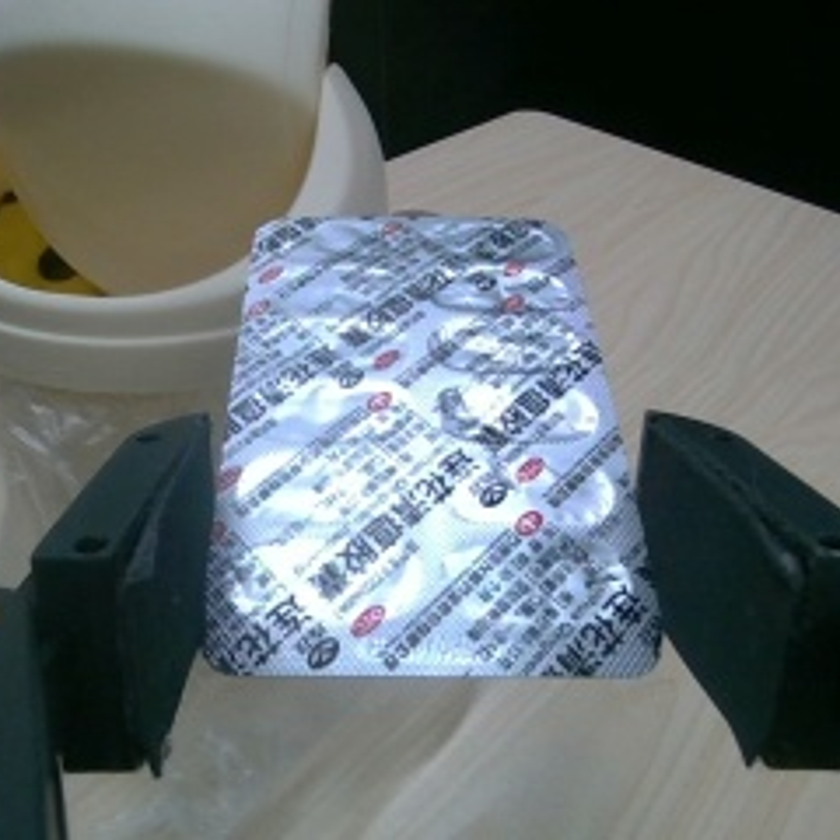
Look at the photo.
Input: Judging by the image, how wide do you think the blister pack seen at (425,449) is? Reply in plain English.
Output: That'd be about 5.4 centimetres.
